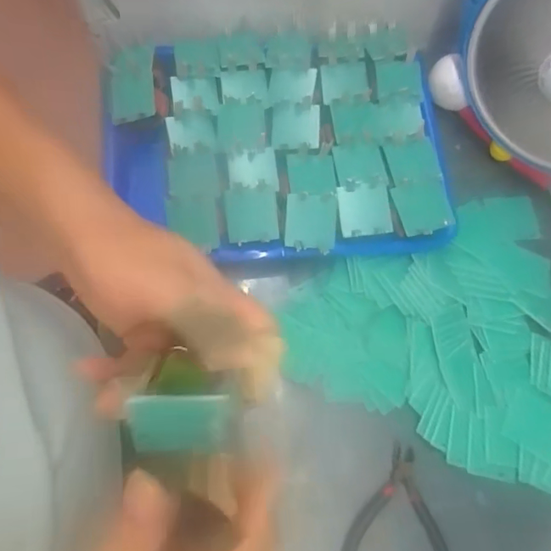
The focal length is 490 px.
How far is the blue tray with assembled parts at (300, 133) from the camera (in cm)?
48.2
